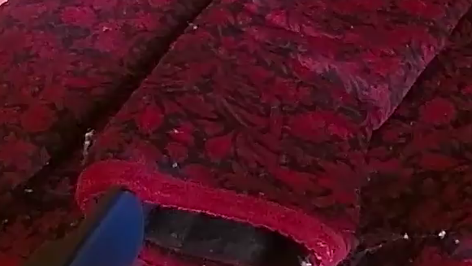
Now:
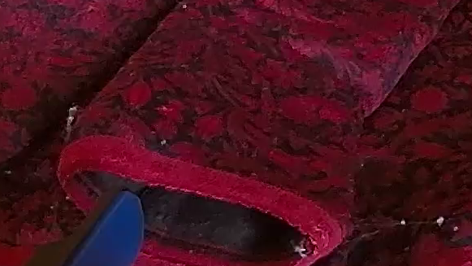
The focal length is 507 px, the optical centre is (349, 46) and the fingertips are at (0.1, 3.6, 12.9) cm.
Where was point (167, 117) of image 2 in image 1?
[178, 140]
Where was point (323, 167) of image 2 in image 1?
[329, 183]
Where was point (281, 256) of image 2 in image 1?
out of view
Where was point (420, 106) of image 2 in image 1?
[428, 118]
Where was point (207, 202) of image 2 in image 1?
[217, 221]
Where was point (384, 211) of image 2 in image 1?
[392, 223]
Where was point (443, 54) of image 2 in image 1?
[452, 64]
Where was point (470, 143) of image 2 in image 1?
out of view
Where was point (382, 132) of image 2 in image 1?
[390, 144]
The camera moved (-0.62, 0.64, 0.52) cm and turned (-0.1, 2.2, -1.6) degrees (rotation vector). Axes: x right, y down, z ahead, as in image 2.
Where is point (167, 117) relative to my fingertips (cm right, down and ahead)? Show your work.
Match in image 1: (178, 140)
Lens distortion: large, but it mostly cancels out here
Without the rotation = (178, 140) rotated by (0.1, -2.2, 1.6) degrees = (153, 135)
Shift in y = 135 - 117 = 18 px
Pixels from centre = 135 - 46 = 89 px
Depth = (focal length * move down - pixels from centre * move ahead) / shift = (507 * 0.64 - 89 * 0.52) / 18 = (324.48 - 46.28) / 18 = 278.2 / 18 = 15.5 cm
Right of the camera ~ -5.8 cm
Down from the camera ~ 2.3 cm
From the fingertips = (right, down, depth) - fingertips = (-5.8, 2.3, 15.5) - (0.1, 3.6, 12.9) = (-5.9, -1.3, 2.6) cm
Between the fingers? no
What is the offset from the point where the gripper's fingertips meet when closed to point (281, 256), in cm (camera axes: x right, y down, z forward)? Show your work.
Match in image 1: out of view, so can't triangulate
Estimated depth ~ 13.6 cm
Right of the camera ~ -2.0 cm
Down from the camera ~ 6.0 cm
From the fingertips = (right, down, depth) - fingertips = (-2.0, 6.0, 13.6) - (0.1, 3.6, 12.9) = (-2.1, 2.4, 0.7) cm
Between the fingers? no
